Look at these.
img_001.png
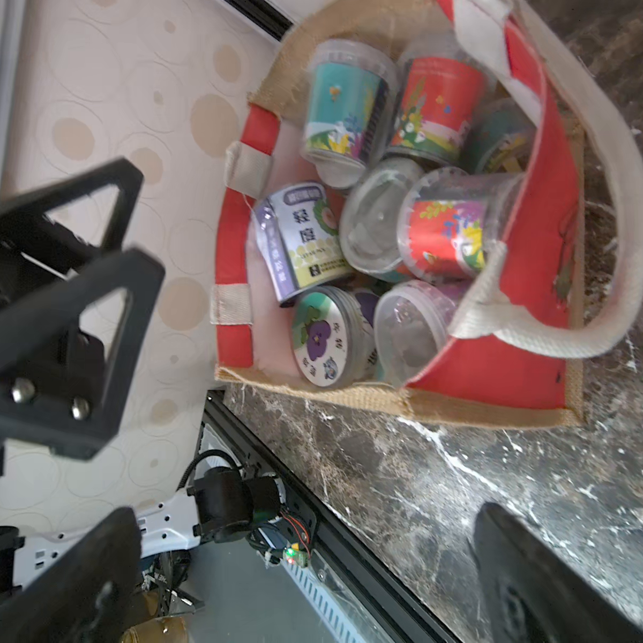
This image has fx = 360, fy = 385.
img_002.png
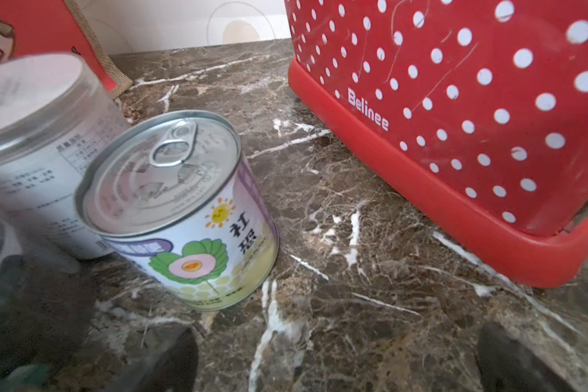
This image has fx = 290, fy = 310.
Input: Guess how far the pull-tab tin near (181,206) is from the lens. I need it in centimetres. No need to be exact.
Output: 12 centimetres
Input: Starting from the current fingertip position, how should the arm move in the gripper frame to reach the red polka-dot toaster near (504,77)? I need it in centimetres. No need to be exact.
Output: Right: 6 centimetres; up: 7 centimetres; forward: 5 centimetres
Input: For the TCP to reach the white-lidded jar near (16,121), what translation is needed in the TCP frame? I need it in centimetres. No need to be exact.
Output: Left: 15 centimetres; up: 5 centimetres; forward: 7 centimetres
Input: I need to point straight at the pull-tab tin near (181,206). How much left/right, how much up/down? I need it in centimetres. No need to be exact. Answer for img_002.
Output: Left: 7 centimetres; up: 2 centimetres
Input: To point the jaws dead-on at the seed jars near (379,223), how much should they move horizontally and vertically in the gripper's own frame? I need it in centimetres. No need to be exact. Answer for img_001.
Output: Right: 5 centimetres; up: 3 centimetres
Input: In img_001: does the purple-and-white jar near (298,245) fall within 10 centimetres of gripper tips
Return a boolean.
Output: False
